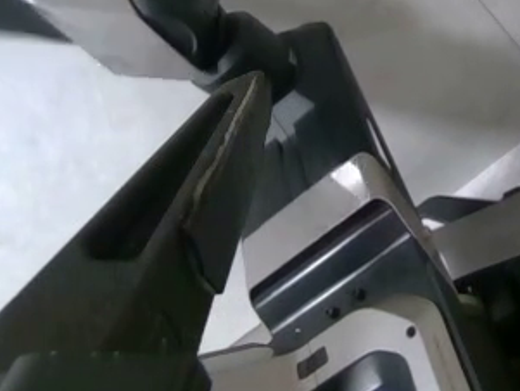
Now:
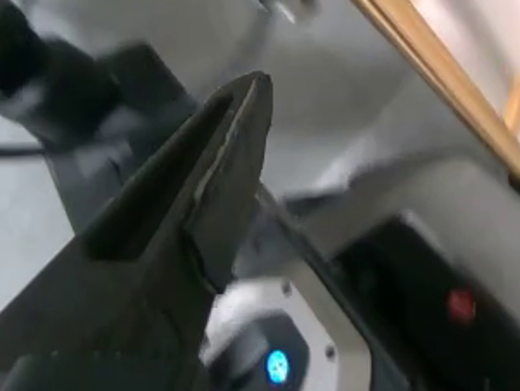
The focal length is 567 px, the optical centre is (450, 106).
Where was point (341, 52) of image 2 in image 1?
out of view
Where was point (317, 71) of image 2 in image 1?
[507, 60]
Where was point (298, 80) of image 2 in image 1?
[486, 65]
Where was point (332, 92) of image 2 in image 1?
[518, 83]
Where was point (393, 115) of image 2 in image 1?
out of view
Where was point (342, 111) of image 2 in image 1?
out of view
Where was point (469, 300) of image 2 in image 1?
out of view
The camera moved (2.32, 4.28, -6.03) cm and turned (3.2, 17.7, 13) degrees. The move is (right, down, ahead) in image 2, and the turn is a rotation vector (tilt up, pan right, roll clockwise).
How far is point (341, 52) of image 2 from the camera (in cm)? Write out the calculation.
Match in image 1: out of view, so can't triangulate
Depth by eye ≈ 87.3 cm
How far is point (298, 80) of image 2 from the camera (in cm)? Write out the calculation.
Match in image 1: (486, 65)
Lens distortion: small
With the camera's turn undone = (486, 65) rotated by (-3.2, -17.7, -13) degrees = (303, 109)
Parallax in y = 109 − 80 = 29 px
Pixels from centre = 109 − 106 = 3 px
Depth = (focal length × move down − pixels from centre × move ahead) ÷ parallax = (567 × 4.28 − 3 × (-6.03)) ÷ 29 = (2426.76 − (-18.09)) ÷ 29 = 2444.85 ÷ 29 = 84.3 cm
